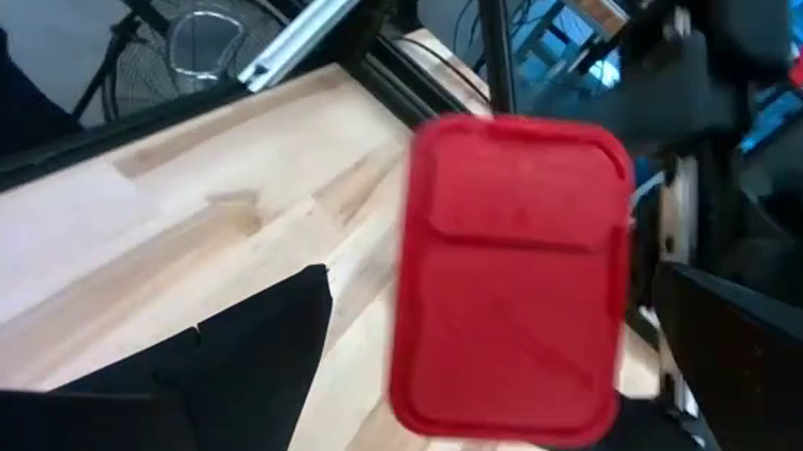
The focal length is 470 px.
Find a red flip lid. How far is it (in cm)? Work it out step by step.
Pixel: (515, 268)
Endpoints: (500, 438), (526, 119)
Span in pixels = √((526 − 500)² + (438 − 119)²) = 320 px
True span ≈ 6.6 cm
Distance from the camera = focal length × true span / span in pixels = 470 × 6.6 / 320 = 9.7 cm
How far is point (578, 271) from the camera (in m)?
0.098
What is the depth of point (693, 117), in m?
0.123
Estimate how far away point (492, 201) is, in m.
0.097
